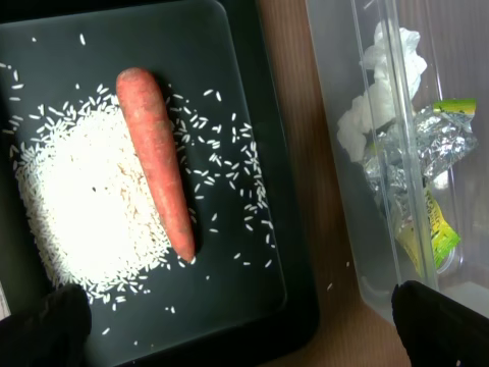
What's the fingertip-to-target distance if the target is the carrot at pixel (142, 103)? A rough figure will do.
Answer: 6 in
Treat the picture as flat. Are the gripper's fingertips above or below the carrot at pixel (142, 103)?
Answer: Below
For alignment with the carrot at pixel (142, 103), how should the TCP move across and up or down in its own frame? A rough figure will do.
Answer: 2 in left, then 1 in up
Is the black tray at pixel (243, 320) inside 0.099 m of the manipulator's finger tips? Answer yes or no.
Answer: No
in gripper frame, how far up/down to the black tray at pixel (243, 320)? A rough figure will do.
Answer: 6 in down
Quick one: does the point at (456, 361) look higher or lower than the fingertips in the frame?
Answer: Lower
